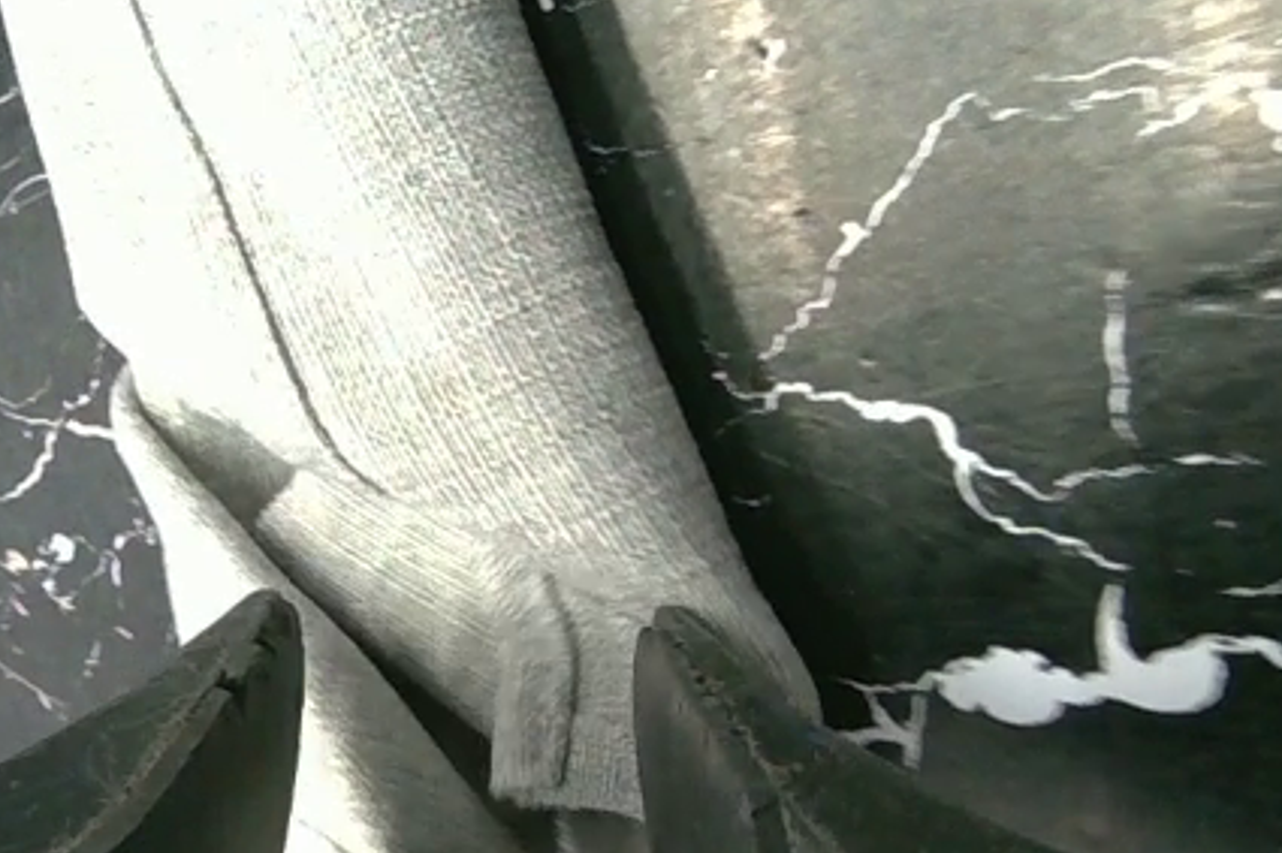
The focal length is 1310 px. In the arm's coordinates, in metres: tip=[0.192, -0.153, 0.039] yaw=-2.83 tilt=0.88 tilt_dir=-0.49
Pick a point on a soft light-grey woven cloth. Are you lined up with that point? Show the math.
Soft light-grey woven cloth: pixel (405, 441)
Going straight down, the gripper lands at: (506, 601)
Offset right in the picture ≈ -0.017 m
Offset up in the picture ≈ 0.017 m
Picture right, in the arm's axes = (cos(yaw), sin(yaw)) = (cos(-2.83), sin(-2.83)) = (-0.952, -0.307)
Picture up, in the arm's axes = (-sin(yaw), cos(yaw)) = (0.307, -0.952)
Move = offset right × picture right + offset up × picture up = -0.017 × (-0.952, -0.307) + 0.017 × (0.307, -0.952) = (0.021, -0.011) m
New position = tip + move = (0.192, -0.153) + (0.021, -0.011) = (0.213, -0.164) m
Distance to move = √(0.021² + (-0.011)²) = 0.024 m
Lined up (within 0.02 m)? 0.024 ≥ 0.02, so no
